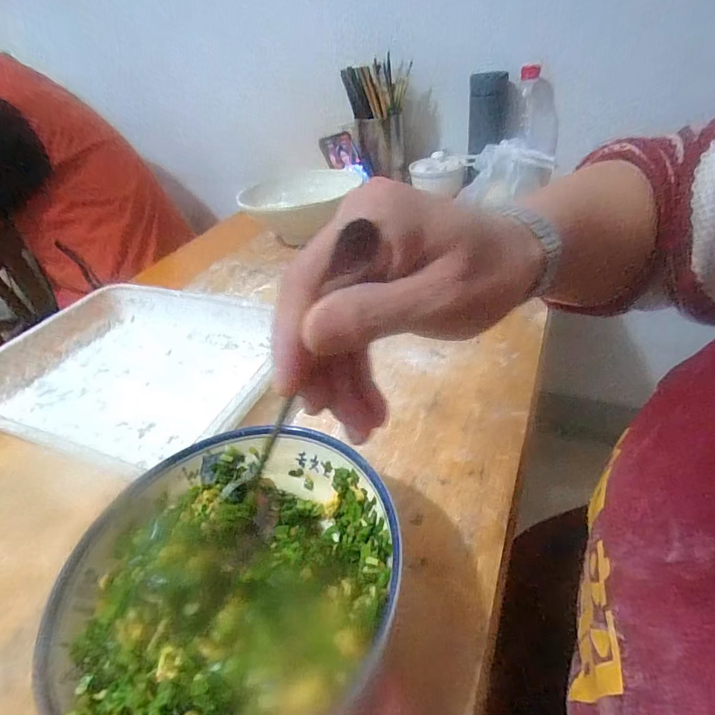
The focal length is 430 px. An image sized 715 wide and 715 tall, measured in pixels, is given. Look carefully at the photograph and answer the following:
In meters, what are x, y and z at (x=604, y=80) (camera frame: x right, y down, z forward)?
(0.485, -0.544, 0.830)

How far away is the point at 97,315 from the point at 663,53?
3.420 ft

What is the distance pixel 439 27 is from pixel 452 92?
0.605 ft

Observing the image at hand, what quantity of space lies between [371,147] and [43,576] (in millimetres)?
962

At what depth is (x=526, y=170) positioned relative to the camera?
758mm

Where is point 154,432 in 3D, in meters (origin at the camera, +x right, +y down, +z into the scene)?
(-0.196, 0.072, 0.415)

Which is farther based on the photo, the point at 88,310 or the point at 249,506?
the point at 88,310

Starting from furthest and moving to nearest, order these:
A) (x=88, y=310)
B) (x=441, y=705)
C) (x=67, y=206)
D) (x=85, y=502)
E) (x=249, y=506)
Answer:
(x=67, y=206), (x=88, y=310), (x=85, y=502), (x=249, y=506), (x=441, y=705)

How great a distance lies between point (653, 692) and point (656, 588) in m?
0.034

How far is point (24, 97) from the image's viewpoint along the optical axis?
2.710ft

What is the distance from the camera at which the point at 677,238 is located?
0.272m

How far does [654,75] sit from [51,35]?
1.366m

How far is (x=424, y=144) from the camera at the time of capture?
1.014 m

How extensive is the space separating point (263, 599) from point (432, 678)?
10.6 cm

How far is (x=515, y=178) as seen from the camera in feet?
2.512

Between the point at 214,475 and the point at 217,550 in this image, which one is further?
the point at 214,475

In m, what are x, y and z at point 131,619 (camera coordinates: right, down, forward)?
(-0.107, 0.124, 0.204)

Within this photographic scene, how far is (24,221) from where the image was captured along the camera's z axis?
98.3 cm

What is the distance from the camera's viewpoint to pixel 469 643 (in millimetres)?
250

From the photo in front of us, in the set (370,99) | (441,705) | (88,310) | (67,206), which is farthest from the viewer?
(67,206)

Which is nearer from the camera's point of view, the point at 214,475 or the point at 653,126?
the point at 214,475

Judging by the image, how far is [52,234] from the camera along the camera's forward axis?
1.012 meters

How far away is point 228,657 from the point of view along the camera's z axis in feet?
0.635
